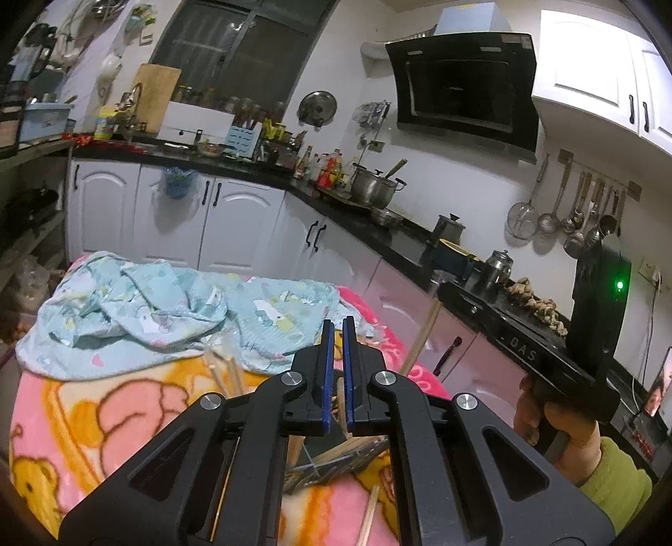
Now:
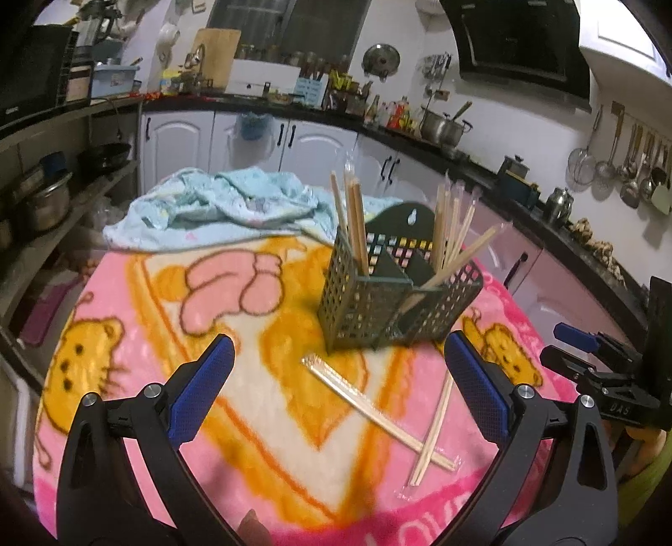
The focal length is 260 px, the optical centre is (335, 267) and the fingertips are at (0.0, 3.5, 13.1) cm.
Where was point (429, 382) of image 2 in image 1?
[349, 517]
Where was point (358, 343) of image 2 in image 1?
[272, 489]
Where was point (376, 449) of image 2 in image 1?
out of view
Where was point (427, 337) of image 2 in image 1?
[345, 472]
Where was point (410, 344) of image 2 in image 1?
[328, 482]
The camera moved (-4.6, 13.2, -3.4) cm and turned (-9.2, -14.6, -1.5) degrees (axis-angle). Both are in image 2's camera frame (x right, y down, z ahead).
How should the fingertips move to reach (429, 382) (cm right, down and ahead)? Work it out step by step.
In image 1: (349, 517)
Lens distortion: too large to triangulate
Depth ≈ 27.2 cm
Right of the camera ≈ 11.2 cm
Down from the camera ≈ 13.7 cm
Offset = (right, down, depth) - fingertips = (11.2, 13.7, 27.2) - (0.0, 3.5, 13.1) = (11.2, 10.2, 14.1) cm
Between the fingers? no
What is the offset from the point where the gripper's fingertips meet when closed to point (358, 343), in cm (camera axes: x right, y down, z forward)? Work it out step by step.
In image 1: (272, 489)
Lens distortion: too large to triangulate
Depth ≈ 28.7 cm
Right of the camera ≈ 2.6 cm
Down from the camera ≈ 8.7 cm
Offset = (right, down, depth) - fingertips = (2.6, 8.7, 28.7) - (0.0, 3.5, 13.1) = (2.6, 5.2, 15.6) cm
Between the fingers? no
